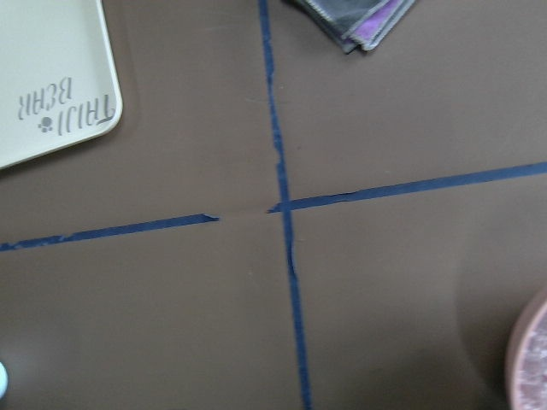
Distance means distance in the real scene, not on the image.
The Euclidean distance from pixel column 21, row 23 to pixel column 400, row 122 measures 476 mm.
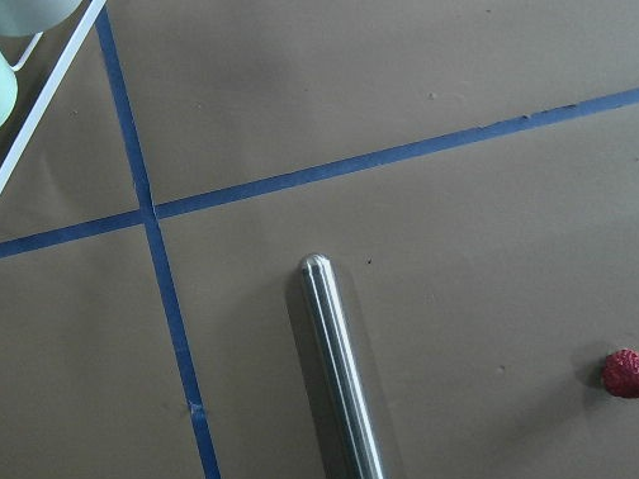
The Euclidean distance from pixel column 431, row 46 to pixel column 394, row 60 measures 27 mm.
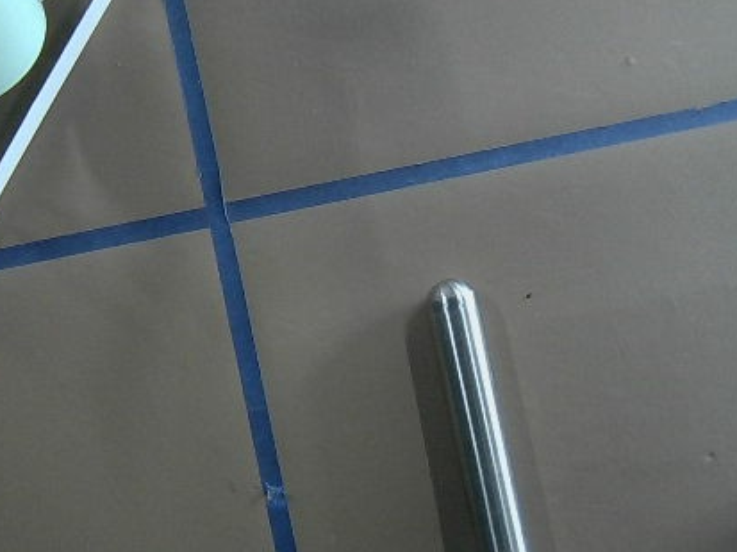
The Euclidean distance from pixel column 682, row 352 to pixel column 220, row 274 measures 221 mm.
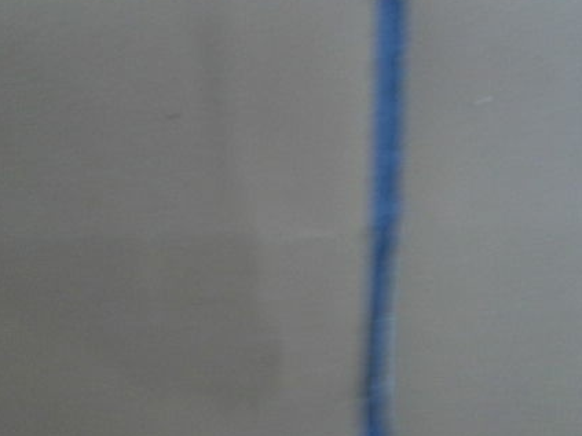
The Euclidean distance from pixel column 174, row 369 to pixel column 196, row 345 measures 10 mm.
